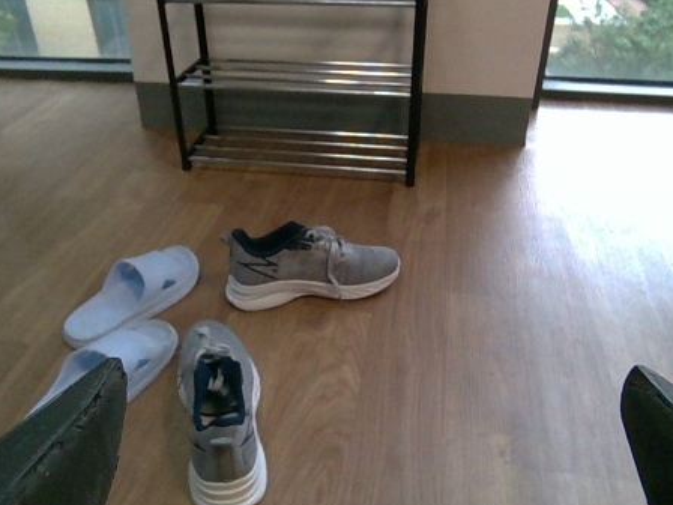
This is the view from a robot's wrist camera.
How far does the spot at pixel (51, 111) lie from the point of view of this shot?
1.686m.
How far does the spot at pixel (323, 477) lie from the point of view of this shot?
0.687m.
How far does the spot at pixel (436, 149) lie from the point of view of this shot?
1.457m.
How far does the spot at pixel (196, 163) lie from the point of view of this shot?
1.392m.
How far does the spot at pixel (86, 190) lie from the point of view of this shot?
1.272m.
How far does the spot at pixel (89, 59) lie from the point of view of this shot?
1.954m.
